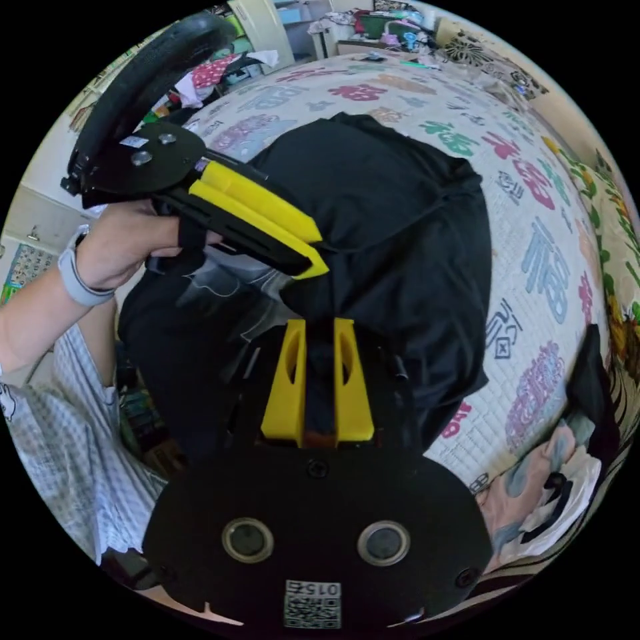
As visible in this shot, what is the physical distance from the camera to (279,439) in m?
0.059

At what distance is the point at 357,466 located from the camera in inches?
1.76

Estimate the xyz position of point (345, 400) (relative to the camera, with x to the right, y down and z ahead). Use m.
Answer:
(0.010, 0.029, 0.069)

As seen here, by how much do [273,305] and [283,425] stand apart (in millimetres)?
146

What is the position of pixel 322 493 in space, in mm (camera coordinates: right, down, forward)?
(0, 45, 38)

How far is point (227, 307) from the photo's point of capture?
20.0 cm

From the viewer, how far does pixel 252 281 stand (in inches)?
7.67

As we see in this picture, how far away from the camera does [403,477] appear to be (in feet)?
0.133

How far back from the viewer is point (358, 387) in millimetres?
74

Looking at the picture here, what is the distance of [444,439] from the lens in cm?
15.9

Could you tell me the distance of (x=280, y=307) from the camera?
18.8 centimetres

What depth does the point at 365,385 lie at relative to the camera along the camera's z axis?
0.248 feet

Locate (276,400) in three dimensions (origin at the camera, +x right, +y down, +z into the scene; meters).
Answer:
(-0.017, 0.029, 0.069)
